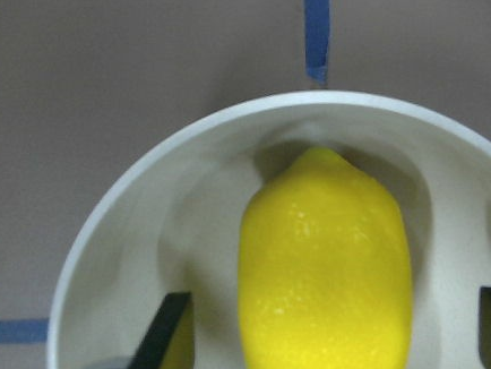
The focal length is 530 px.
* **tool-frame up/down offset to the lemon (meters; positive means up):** 0.003
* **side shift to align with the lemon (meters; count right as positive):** -0.002
